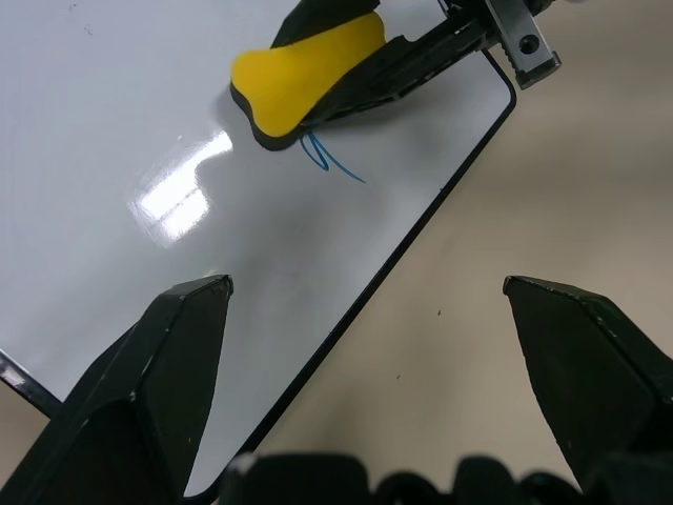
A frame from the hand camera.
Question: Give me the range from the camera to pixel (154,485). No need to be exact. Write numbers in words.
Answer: sixty-six millimetres

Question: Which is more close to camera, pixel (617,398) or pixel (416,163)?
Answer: pixel (617,398)

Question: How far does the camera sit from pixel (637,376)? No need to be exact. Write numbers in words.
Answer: sixty-two millimetres

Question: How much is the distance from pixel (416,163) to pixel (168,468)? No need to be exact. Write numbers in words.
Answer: one hundred seventy-seven millimetres

